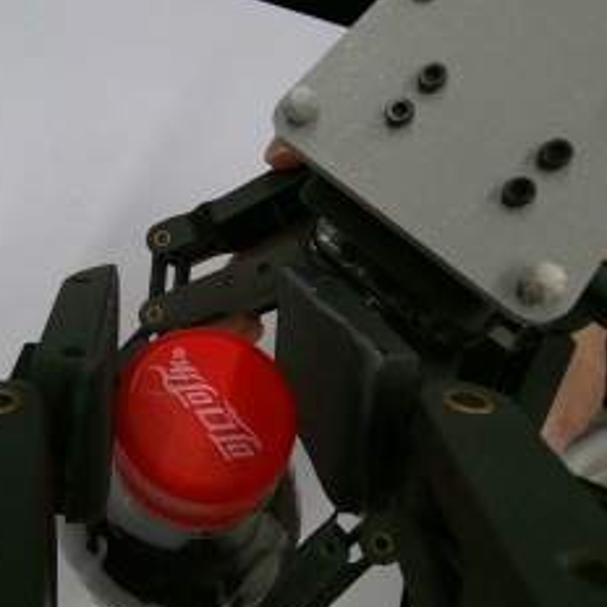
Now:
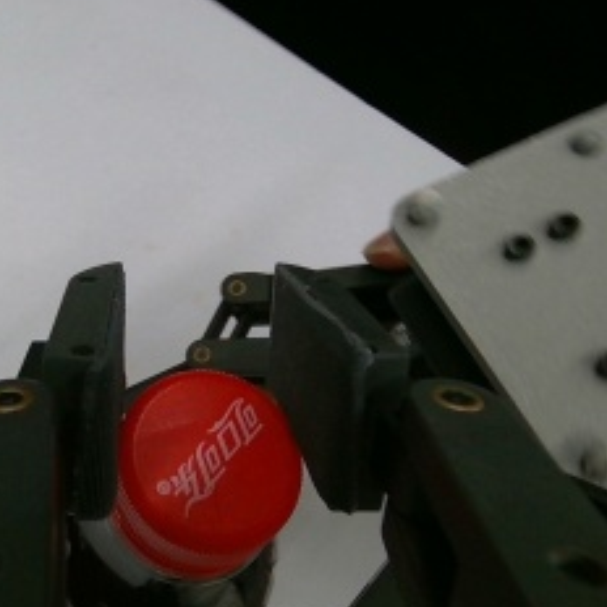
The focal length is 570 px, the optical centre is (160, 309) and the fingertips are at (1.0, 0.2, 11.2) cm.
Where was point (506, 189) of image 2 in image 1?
[368, 60]
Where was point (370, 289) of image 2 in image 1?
[284, 192]
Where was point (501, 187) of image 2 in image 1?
[363, 59]
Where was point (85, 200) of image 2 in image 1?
out of view
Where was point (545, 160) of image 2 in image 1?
[394, 18]
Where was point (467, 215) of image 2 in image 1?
[341, 99]
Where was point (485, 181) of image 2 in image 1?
[347, 59]
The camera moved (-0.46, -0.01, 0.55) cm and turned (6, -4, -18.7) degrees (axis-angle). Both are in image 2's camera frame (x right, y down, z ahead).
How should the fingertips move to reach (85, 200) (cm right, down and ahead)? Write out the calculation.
Match in image 1: out of view, so can't triangulate
Estimated depth ≈ 35.0 cm
Right of the camera = (x - centre x) · depth / focal length = (85 - 160) · 35.0 / 570 = -4.6 cm
Down from the camera = (y - centre y) · depth / focal length = (200 - 309) · 35.0 / 570 = -6.7 cm
Offset = (right, down, depth) - fingertips = (-4.6, -6.7, 35.0) - (1.0, 0.2, 11.2) = (-5.6, -6.9, 23.8) cm
If I closed now, would that point be between the fingertips? no
